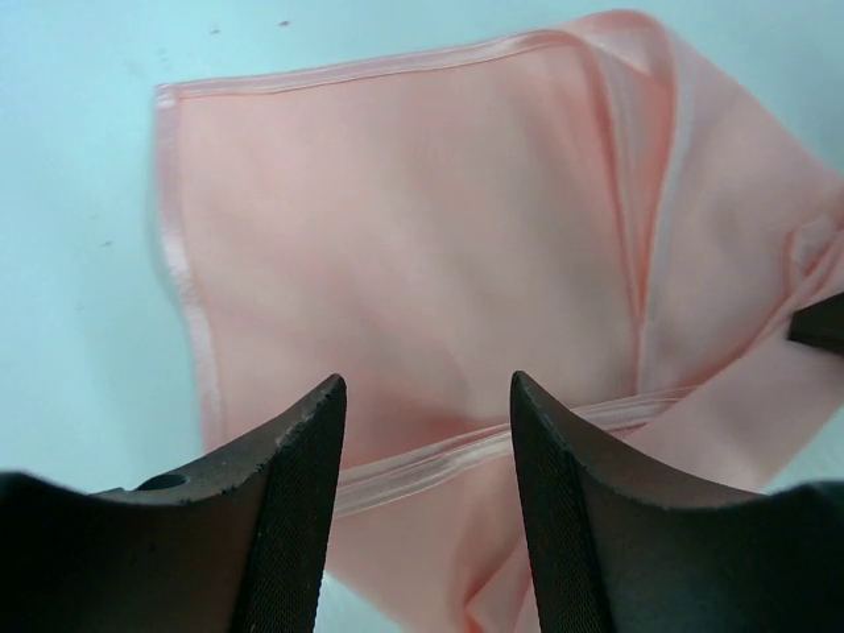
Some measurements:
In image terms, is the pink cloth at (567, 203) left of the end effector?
no
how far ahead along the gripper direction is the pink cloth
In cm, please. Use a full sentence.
The forward distance from the fingertips along the gripper's pointing direction to the pink cloth is 8.6 cm.
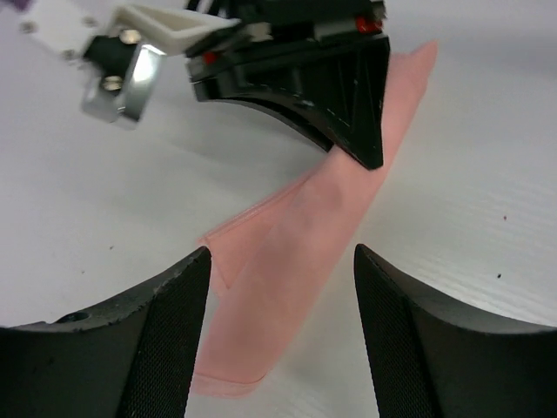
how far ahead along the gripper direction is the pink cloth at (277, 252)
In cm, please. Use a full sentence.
The forward distance from the fingertips along the gripper's pointing direction to the pink cloth is 3.8 cm.
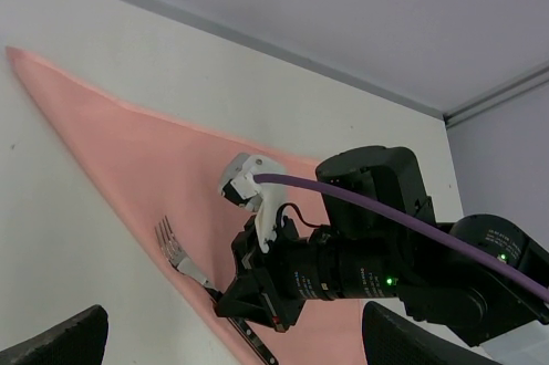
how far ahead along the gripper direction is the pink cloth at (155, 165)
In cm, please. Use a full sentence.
The forward distance from the fingertips along the gripper's pointing direction to the pink cloth is 29.0 cm.
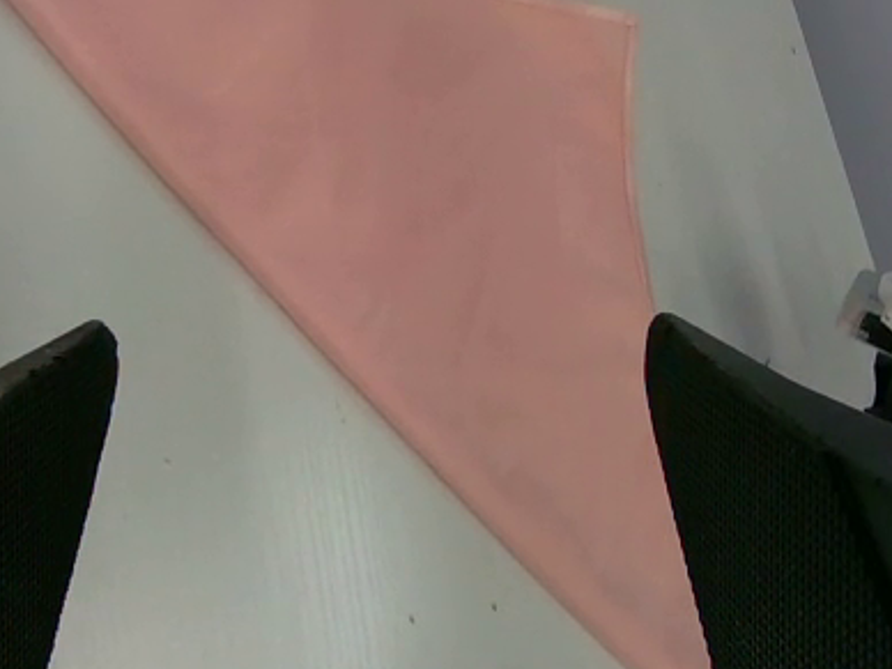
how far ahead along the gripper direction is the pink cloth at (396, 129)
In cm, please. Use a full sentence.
The forward distance from the fingertips along the gripper's pointing direction to the pink cloth is 26.1 cm.
